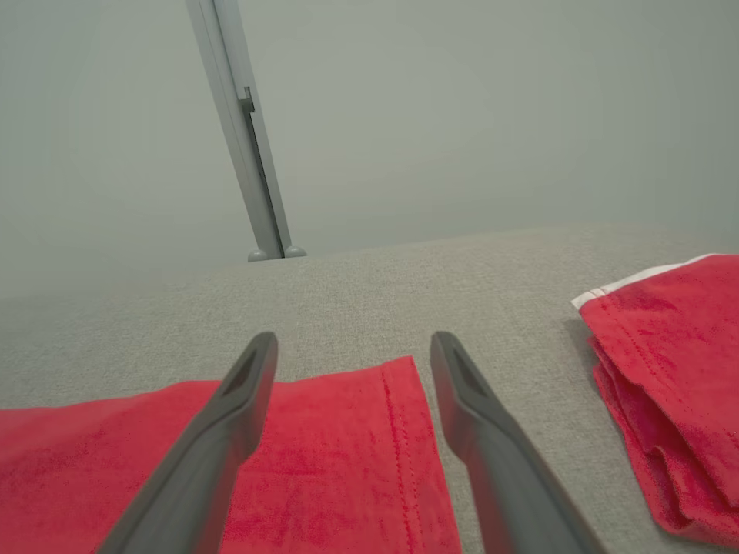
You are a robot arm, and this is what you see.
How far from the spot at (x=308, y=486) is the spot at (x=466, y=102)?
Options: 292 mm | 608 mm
608 mm
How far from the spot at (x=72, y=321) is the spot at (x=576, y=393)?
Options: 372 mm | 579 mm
372 mm
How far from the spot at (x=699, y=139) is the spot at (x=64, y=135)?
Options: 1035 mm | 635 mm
1035 mm
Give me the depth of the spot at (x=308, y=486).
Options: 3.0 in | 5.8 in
5.8 in
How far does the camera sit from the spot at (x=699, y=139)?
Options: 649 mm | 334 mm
649 mm
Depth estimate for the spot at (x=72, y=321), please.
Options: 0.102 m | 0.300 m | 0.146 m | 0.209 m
0.300 m
